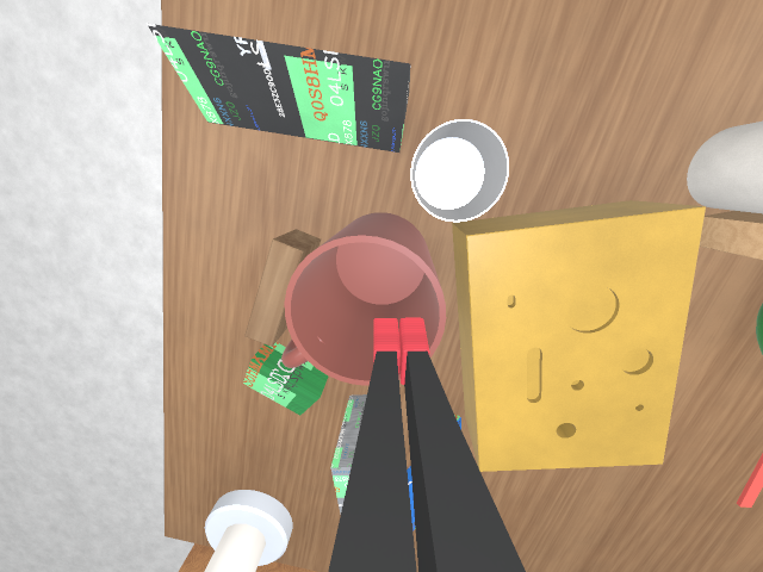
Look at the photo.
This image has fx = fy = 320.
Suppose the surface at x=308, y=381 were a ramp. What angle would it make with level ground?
89°
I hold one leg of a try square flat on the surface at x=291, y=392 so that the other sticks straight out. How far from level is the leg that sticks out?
59°
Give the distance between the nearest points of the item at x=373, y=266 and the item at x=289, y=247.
0.5 in
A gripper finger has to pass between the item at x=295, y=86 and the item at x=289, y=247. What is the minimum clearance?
2.6 in
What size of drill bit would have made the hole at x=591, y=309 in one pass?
1.2 in
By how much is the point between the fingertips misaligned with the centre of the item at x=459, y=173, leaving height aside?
3.0 in
